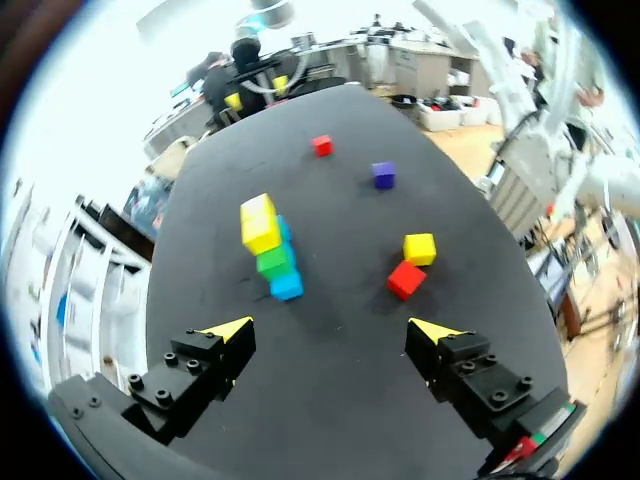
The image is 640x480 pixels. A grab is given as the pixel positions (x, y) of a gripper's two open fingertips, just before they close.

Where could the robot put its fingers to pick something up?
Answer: [[241, 245], [295, 230]]

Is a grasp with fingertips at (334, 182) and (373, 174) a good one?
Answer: No

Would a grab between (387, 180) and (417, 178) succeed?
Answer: No

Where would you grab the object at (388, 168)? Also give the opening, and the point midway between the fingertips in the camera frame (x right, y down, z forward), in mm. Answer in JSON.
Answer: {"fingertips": [[368, 181], [398, 178]], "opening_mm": 51, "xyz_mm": [89, -106, 326]}

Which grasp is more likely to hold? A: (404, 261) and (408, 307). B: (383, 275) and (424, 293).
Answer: B

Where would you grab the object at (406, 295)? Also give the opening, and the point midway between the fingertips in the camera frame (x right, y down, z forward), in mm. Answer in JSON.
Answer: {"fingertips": [[383, 270], [425, 298]], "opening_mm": 63, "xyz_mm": [90, 48, 239]}

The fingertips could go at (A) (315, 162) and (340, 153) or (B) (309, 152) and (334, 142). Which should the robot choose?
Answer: B

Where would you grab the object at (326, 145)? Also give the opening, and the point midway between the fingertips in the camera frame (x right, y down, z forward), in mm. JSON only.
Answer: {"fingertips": [[311, 154], [335, 145]], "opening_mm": 52, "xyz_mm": [-12, -193, 399]}

